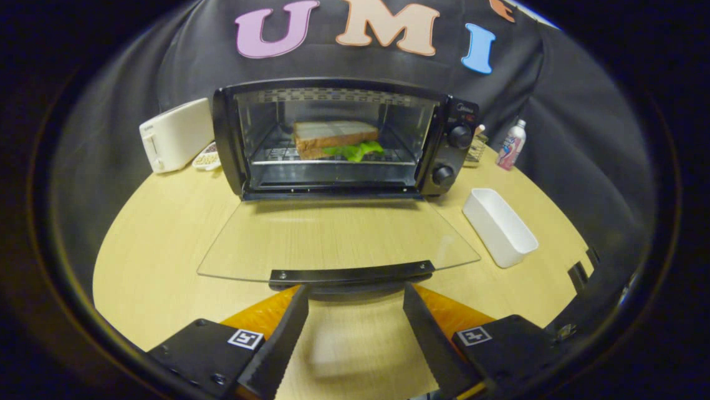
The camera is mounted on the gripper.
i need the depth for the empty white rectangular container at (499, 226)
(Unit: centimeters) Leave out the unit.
23.5

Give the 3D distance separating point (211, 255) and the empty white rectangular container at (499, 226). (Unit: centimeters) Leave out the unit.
39.8

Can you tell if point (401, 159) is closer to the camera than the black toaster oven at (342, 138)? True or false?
false

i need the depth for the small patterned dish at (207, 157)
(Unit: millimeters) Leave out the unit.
367

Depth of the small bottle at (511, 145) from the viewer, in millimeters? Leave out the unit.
476

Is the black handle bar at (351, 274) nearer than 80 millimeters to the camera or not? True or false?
false

